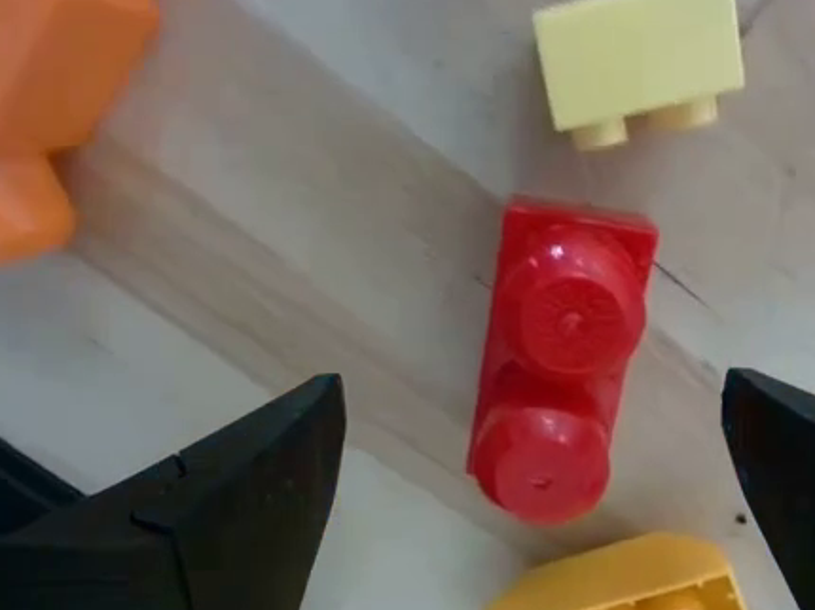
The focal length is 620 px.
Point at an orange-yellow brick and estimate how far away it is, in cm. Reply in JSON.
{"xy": [616, 599], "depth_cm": 14.2}
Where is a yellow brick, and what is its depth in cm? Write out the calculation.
Pixel: (635, 50)
Opposite edges: (544, 82), (740, 37)
Apparent size = √((740 - 544)² + (82 - 37)²) = 201 px
Actual size ≈ 3.2 cm
Distance = focal length · actual size / apparent size = 620 · 3.2 / 201 = 9.9 cm
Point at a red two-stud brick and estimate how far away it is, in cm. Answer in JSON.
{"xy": [560, 362], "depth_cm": 11.1}
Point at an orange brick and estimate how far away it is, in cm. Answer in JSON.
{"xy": [0, 78], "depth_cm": 11.2}
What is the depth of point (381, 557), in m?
0.173
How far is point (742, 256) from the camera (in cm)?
13.9
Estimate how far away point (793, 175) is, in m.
0.133
